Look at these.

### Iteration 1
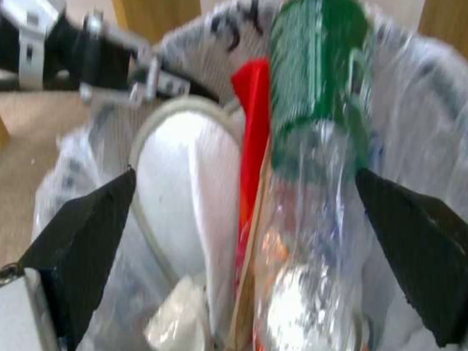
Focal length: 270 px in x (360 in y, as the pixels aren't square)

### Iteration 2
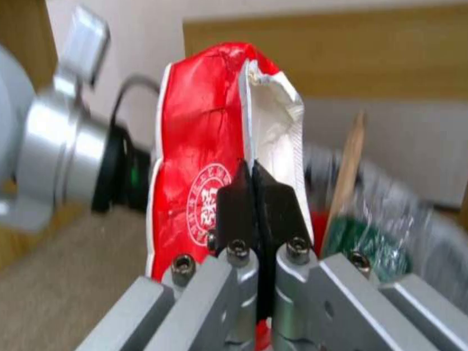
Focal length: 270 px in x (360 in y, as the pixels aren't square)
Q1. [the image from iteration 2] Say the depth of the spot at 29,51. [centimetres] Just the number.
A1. 81.3

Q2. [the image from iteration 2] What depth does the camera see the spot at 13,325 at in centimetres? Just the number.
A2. 65.1

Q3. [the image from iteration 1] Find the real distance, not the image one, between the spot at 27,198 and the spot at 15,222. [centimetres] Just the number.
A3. 6.6

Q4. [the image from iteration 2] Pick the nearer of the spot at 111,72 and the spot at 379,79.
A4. spot at 379,79

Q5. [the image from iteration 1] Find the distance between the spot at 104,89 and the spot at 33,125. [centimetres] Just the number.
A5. 93.6

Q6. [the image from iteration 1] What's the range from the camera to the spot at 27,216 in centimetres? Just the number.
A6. 64.8

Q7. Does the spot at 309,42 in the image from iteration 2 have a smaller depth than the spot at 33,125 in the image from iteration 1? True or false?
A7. true

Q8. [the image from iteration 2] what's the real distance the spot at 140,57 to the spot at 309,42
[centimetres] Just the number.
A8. 87.5

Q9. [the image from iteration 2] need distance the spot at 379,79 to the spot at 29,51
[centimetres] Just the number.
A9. 95.4

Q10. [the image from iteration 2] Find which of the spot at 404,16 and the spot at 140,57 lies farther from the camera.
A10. spot at 140,57

